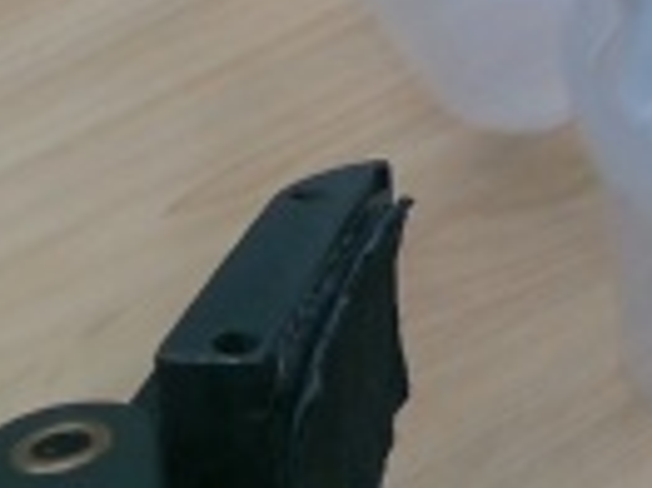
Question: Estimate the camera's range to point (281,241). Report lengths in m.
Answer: 0.09 m

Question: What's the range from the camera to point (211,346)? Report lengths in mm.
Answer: 75 mm

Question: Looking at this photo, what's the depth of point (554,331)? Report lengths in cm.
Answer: 27 cm

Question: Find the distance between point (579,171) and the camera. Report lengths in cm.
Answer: 30 cm

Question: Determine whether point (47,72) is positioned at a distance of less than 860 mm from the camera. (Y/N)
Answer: Y

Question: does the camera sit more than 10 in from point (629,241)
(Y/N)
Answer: N

